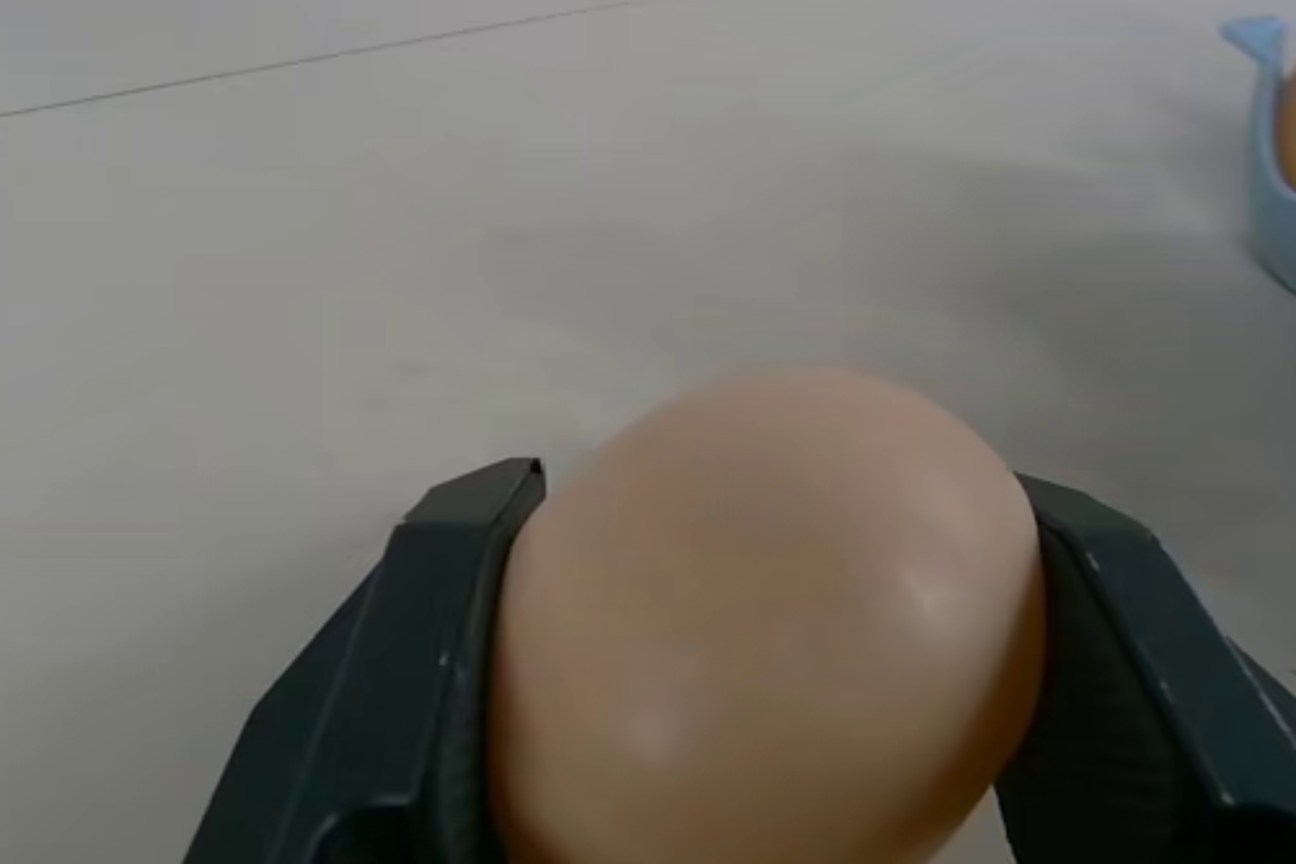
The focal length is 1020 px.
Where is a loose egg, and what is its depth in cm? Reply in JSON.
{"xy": [766, 650], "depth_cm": 6.6}
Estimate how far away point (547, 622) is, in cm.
7.1
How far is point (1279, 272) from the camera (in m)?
0.16
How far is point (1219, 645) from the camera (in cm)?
6.6
